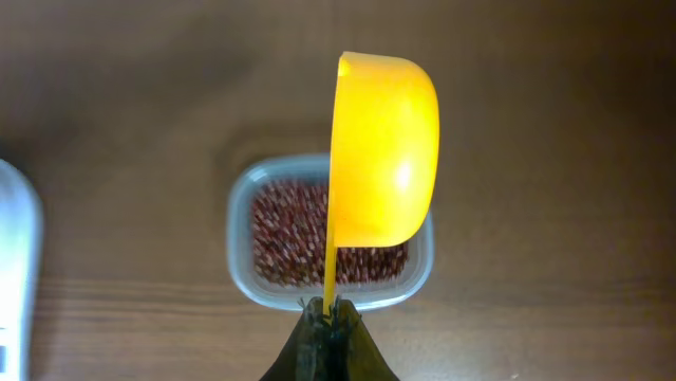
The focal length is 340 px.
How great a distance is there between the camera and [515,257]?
13.64 inches

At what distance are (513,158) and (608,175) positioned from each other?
106 mm

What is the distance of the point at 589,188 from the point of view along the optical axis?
0.36 meters

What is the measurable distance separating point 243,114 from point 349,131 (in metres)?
0.29

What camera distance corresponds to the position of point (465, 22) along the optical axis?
395 millimetres

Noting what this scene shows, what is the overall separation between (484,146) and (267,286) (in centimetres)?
26.4

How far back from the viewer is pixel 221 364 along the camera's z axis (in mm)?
317

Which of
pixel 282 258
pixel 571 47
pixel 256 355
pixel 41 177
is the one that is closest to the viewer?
pixel 282 258

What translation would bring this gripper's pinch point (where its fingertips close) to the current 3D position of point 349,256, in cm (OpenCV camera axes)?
(1.3, 2.4, 20.8)

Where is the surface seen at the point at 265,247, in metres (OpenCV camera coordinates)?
(-0.059, 0.049, 0.294)

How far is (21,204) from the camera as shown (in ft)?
1.02

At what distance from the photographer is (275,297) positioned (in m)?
0.26

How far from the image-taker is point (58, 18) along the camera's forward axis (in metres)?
0.38

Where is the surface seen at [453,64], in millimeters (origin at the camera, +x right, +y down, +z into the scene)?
(133, -142, 385)

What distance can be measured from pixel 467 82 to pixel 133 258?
1.294ft

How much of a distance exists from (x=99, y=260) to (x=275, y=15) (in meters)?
0.32

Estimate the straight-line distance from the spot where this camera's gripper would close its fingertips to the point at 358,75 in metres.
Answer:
0.07

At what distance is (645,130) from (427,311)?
0.32m

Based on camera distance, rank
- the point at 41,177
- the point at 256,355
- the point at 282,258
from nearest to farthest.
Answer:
the point at 282,258
the point at 256,355
the point at 41,177

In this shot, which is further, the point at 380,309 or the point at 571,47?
the point at 571,47

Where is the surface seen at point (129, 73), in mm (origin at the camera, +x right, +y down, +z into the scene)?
(-222, -125, 367)

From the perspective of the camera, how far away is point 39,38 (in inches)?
14.56

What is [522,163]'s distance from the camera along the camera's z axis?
36.6 cm

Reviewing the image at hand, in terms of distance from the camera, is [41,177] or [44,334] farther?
[41,177]

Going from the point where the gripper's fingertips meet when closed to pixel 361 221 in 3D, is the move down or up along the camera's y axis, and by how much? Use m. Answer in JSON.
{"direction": "up", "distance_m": 0.026}

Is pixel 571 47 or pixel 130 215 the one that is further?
pixel 571 47

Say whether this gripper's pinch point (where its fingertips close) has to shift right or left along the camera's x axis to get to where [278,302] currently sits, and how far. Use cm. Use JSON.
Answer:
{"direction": "left", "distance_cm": 4.3}
